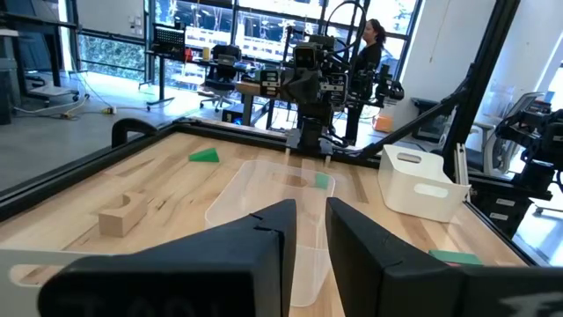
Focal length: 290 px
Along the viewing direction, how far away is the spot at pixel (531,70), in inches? ~131.9 inches
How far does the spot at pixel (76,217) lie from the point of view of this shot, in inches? ~14.7 inches
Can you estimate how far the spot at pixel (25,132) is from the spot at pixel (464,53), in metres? ~5.009 metres
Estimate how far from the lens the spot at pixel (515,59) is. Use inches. ~132.3 inches
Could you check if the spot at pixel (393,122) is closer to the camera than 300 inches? Yes
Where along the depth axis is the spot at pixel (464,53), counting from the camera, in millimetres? ~3730 millimetres
